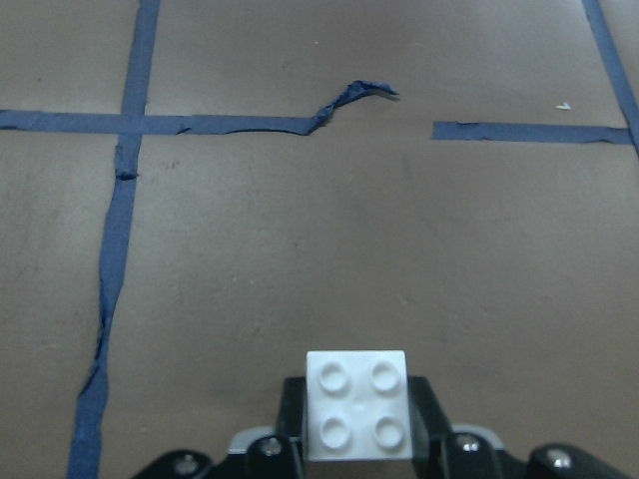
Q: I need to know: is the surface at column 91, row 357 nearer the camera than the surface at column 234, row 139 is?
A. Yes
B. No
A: A
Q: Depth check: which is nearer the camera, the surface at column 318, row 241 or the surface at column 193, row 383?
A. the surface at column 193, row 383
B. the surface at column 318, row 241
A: A
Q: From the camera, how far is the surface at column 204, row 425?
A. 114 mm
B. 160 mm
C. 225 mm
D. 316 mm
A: B
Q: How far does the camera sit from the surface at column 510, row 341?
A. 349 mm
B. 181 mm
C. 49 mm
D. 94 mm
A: B
